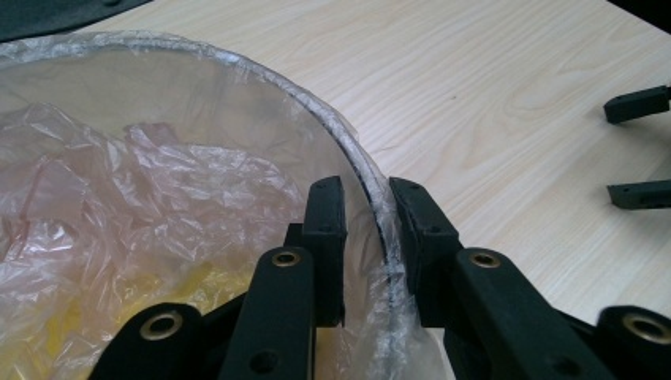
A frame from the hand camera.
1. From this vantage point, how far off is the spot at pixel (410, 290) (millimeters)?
79 mm
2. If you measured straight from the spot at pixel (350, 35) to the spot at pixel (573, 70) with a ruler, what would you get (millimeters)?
223 mm
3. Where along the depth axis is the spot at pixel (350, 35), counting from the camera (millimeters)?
350 mm
